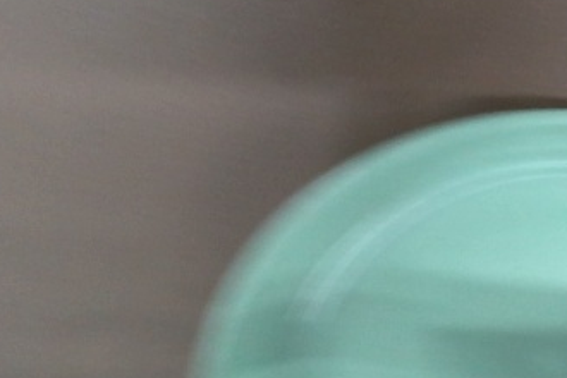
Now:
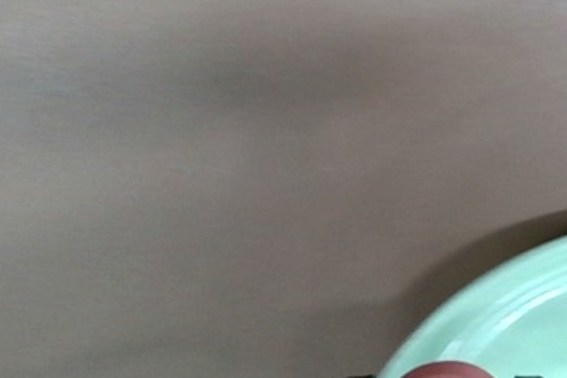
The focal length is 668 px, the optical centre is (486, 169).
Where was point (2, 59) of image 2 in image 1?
out of view
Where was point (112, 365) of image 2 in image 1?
[9, 128]
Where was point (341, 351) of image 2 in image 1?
[258, 188]
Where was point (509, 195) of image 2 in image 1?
[496, 57]
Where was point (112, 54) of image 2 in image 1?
out of view
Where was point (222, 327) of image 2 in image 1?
[135, 120]
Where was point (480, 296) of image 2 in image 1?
[421, 158]
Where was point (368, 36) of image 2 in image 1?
out of view
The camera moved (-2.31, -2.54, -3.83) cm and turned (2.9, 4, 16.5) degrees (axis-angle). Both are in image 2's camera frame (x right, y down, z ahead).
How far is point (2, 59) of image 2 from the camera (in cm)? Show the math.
Same point in image 1: out of view, so can't triangulate
Depth ≈ 19.3 cm
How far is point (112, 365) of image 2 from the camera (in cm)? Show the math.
Same point in image 1: (9, 128)
Lens distortion: too large to triangulate
Depth ≈ 21.7 cm
